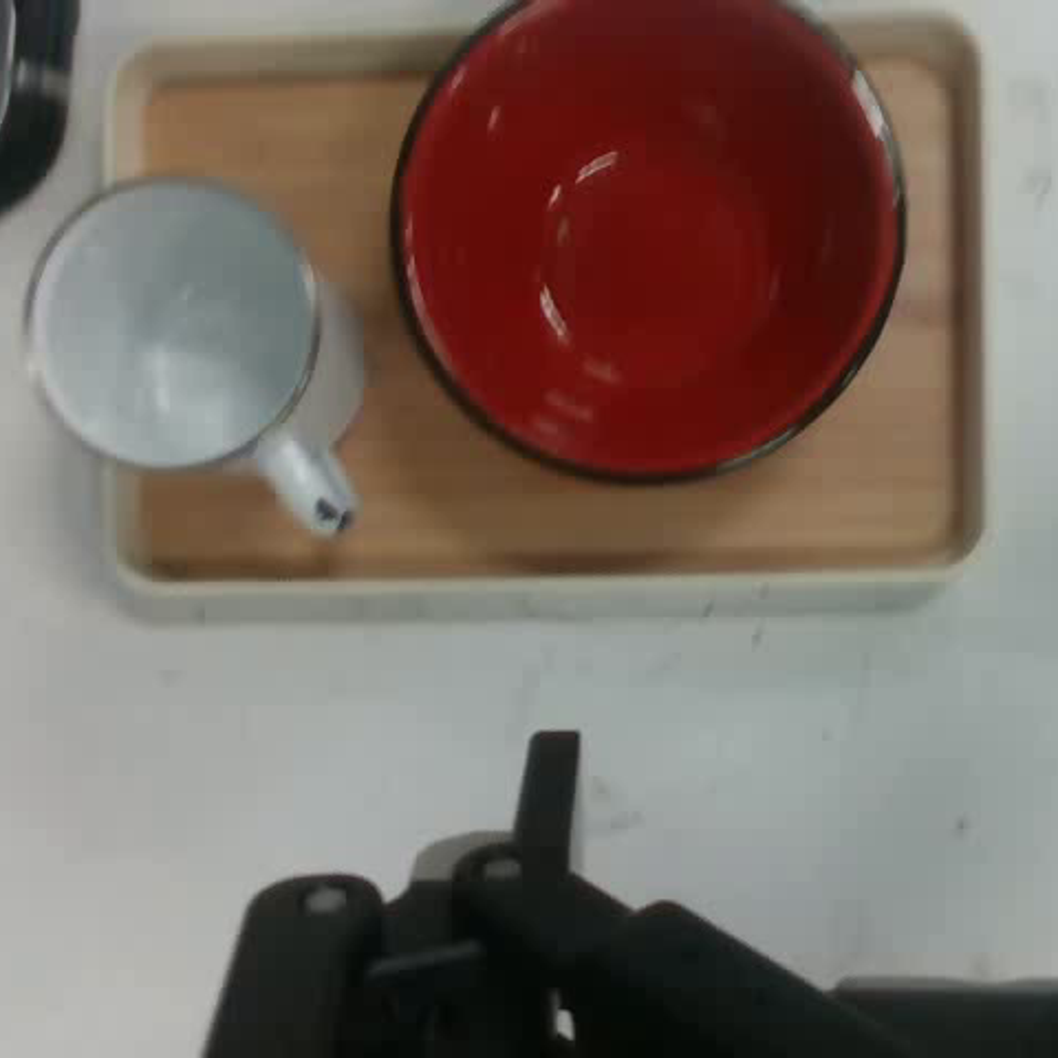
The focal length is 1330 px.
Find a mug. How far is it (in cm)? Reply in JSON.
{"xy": [177, 329], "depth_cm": 41.0}
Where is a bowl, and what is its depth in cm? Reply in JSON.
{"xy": [646, 232], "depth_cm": 46.4}
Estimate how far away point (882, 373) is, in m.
0.469
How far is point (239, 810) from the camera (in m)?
0.473
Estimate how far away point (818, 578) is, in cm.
46.4
